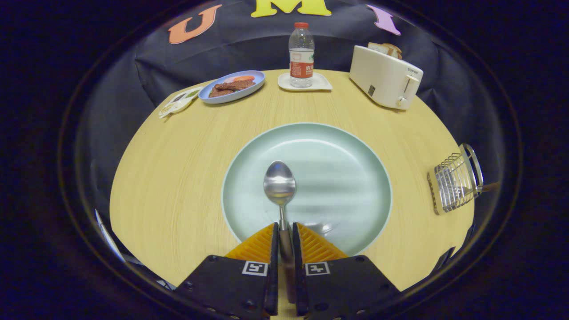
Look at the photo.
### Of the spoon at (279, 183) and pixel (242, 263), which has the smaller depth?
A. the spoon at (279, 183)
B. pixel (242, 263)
B

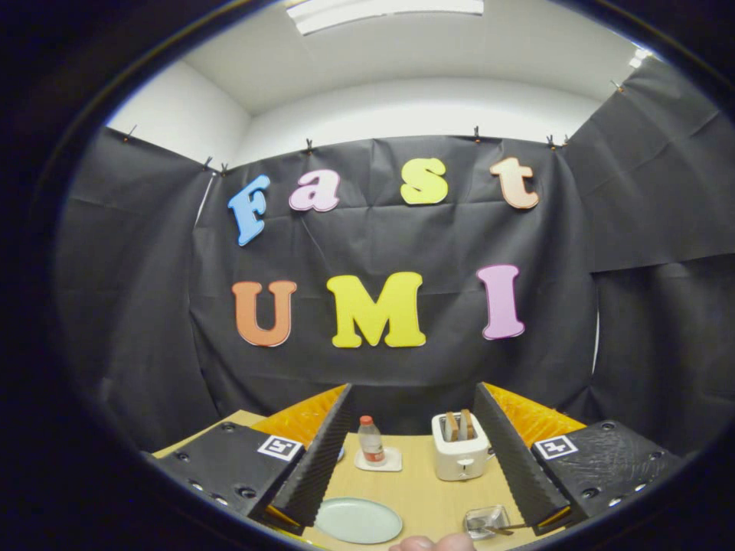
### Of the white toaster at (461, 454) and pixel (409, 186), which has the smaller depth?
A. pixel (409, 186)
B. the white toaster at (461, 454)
B

